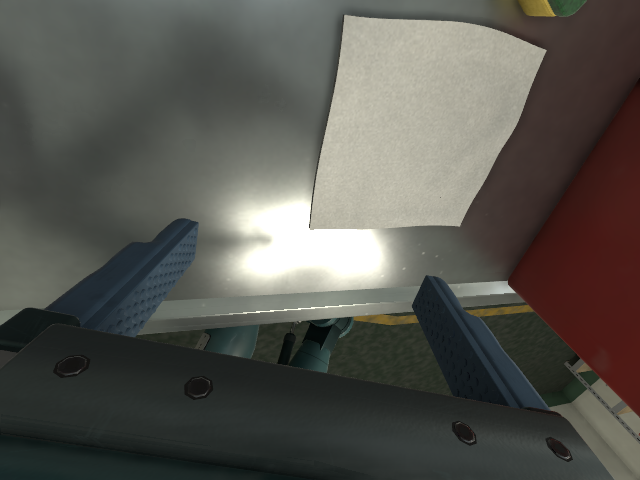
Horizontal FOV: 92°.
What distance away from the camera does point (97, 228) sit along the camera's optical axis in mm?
222

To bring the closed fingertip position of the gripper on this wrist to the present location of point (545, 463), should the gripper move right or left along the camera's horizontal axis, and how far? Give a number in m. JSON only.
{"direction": "right", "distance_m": 0.046}

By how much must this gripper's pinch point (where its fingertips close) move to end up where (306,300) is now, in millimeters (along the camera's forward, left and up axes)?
(161, 10, -48)

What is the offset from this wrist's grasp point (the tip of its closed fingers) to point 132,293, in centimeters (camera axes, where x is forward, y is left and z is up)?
(-6.2, 5.1, -0.3)

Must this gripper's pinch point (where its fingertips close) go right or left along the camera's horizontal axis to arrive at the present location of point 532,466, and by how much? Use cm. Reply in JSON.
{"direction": "right", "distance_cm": 4.3}

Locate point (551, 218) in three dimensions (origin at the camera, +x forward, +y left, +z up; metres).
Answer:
(0.322, -0.240, 0.022)

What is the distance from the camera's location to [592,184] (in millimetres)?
285

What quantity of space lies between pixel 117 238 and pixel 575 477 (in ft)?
0.874

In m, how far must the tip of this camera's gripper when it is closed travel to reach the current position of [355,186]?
0.115

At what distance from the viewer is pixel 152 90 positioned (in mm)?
182

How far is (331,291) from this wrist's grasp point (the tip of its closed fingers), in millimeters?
171

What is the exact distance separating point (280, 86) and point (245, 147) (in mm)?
46

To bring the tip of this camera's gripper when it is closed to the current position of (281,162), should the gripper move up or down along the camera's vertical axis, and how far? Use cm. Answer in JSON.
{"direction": "up", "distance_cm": 6.9}

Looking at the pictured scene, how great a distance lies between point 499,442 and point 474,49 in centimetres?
23.0

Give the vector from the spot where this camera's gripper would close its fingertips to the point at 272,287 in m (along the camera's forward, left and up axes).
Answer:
(0.144, 0.042, -0.032)

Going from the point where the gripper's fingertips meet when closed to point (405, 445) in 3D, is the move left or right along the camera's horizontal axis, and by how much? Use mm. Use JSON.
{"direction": "right", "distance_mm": 19}

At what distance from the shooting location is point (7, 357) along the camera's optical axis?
60mm

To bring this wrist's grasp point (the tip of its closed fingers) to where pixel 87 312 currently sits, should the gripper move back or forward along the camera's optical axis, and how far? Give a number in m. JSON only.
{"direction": "back", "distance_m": 0.074}

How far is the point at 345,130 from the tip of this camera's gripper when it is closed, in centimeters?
11.4

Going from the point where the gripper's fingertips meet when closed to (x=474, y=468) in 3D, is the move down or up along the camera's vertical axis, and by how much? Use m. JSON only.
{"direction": "down", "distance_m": 0.026}
